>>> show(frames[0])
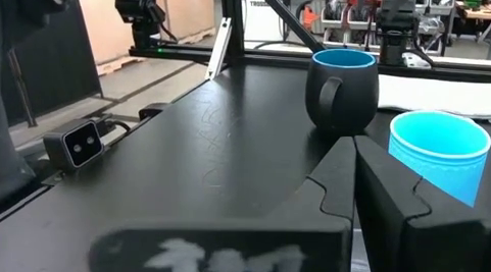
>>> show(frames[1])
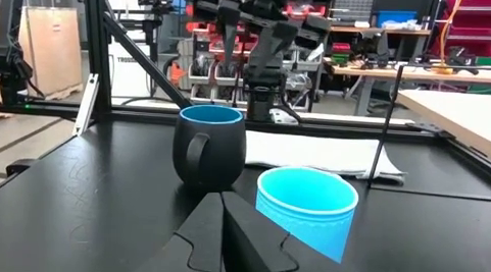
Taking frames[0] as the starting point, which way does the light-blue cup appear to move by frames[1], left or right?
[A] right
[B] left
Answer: [B] left
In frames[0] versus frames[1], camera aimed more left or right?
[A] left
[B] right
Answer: [A] left
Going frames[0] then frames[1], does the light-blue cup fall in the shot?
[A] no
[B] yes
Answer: [B] yes
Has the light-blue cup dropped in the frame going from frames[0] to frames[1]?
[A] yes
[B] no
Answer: [A] yes
